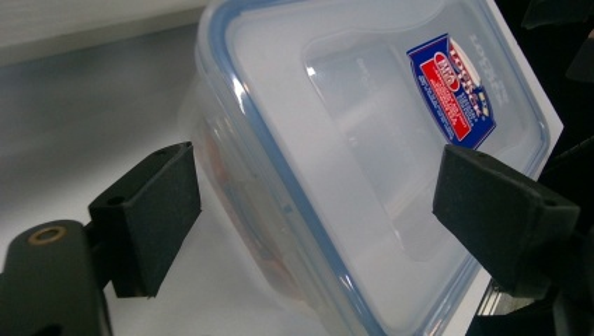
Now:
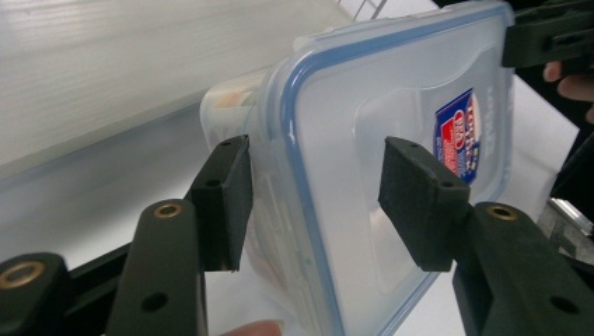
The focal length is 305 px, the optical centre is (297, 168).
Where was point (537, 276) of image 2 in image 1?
on the gripper
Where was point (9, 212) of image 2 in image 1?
out of view
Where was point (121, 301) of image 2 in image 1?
on the gripper
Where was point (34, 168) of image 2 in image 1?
out of view
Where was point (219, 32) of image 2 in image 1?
out of view
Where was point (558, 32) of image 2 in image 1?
out of view
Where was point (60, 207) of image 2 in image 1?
out of view
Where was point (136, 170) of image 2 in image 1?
[84, 112]
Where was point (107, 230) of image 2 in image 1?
[35, 205]
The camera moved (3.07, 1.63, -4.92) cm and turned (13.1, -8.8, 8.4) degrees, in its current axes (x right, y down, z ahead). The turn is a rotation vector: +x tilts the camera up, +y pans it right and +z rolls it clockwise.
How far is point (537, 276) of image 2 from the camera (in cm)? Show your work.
Match in image 1: it moves with the camera, so can't triangulate
Depth ≈ 5.2 cm
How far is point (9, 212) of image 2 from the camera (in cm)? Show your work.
Match in image 1: out of view, so can't triangulate
Depth ≈ 14.7 cm
